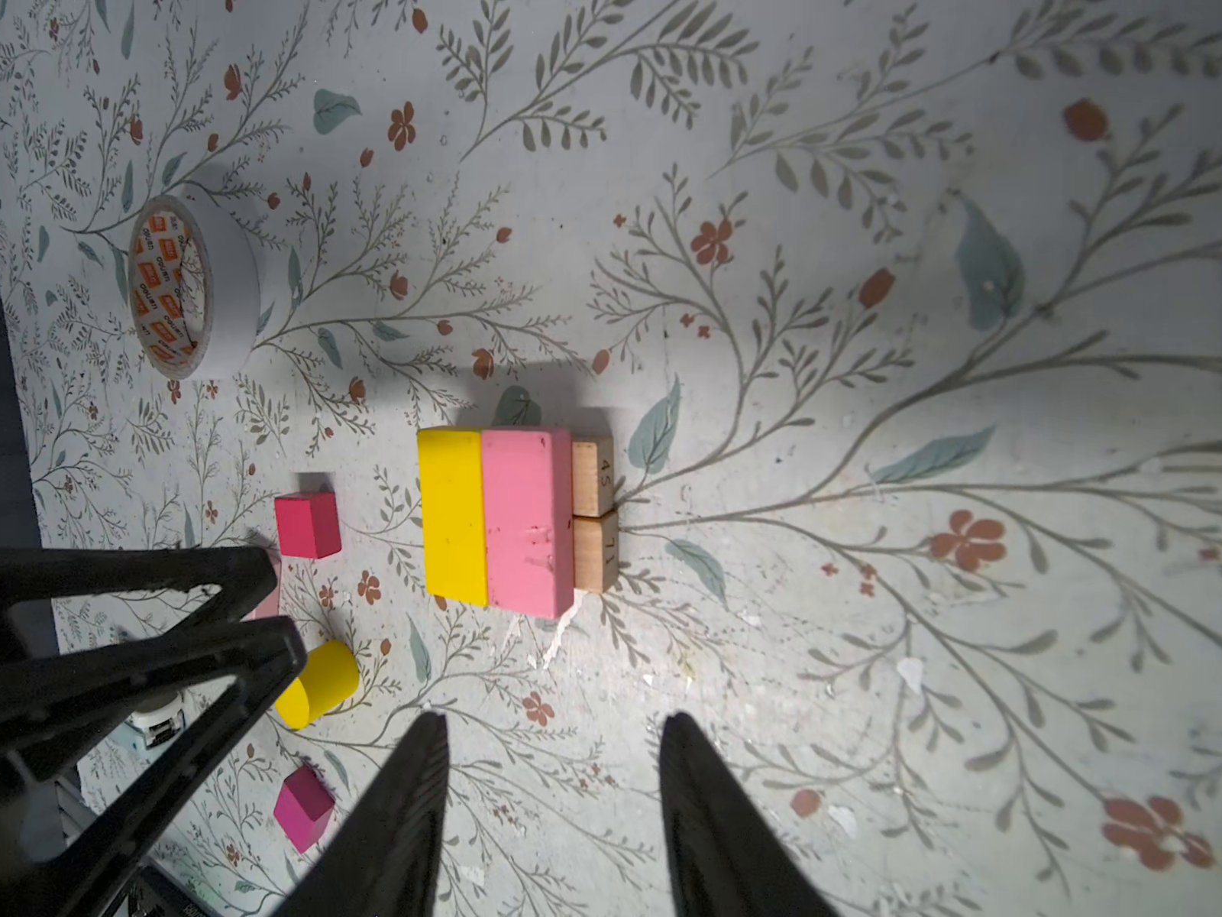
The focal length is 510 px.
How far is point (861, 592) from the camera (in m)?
0.15
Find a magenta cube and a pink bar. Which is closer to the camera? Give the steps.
Magenta cube: at (303, 804), depth: about 29.3 cm
Pink bar: at (528, 453), depth: about 16.9 cm
Compare the depths: 16.9 < 29.3
Closer: pink bar
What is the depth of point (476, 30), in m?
0.19
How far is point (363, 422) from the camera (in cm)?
24.9
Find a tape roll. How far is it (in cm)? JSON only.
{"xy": [166, 284], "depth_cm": 31.1}
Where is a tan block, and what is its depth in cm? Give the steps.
Location: (593, 533)
Endpoints: (595, 518), (597, 592)
Span in pixels = sqrt((597 - 595)^2 + (592 - 518)^2) = 74 px
Actual span: about 2.5 cm
Depth = focal length * actual span / span in pixels = 510 * 2.5 / 74 = 17.2 cm
